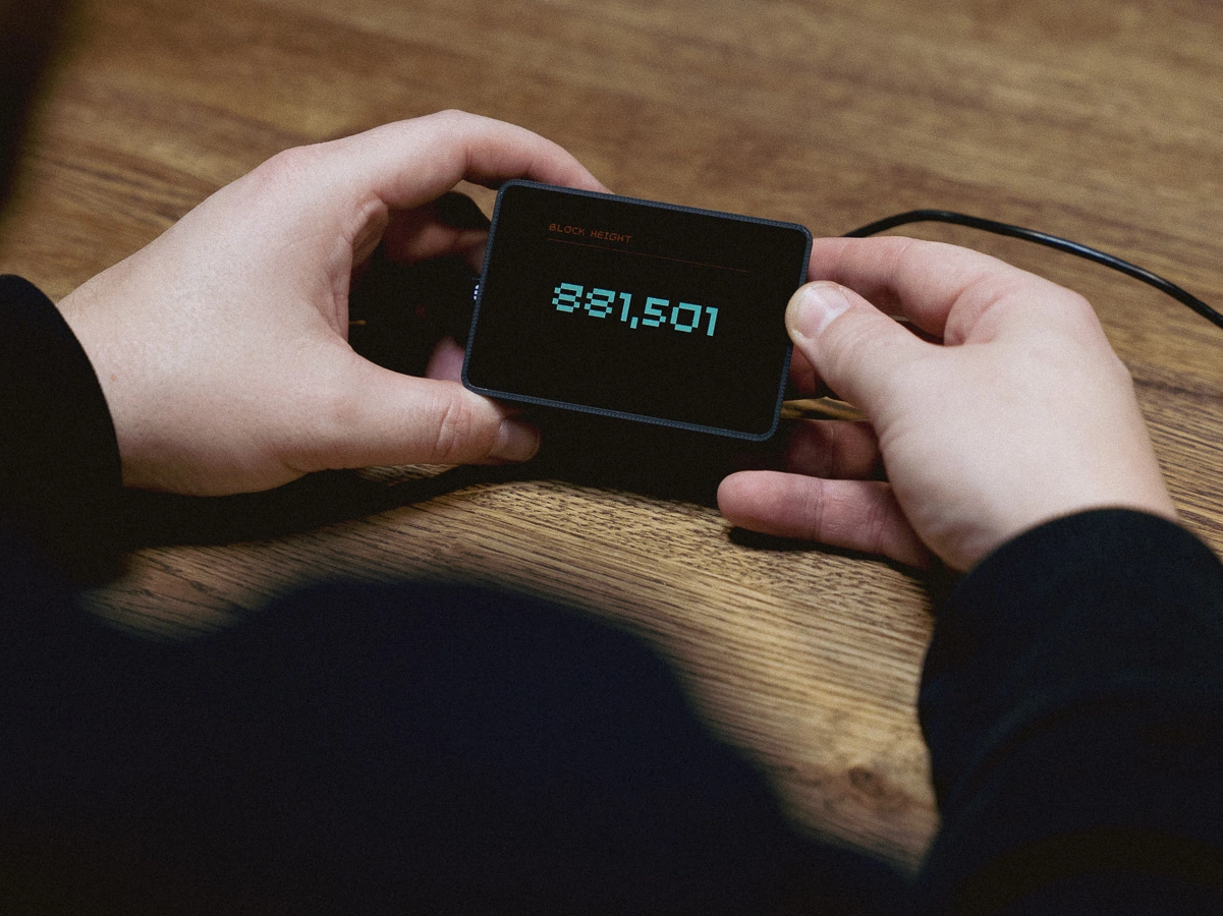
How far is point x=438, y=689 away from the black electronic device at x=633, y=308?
Straight line: 118 mm.
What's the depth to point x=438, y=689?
The depth is 342 mm.
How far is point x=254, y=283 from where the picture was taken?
About 346 mm from the camera.
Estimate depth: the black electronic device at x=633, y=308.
The black electronic device at x=633, y=308 sits about 349 mm away.
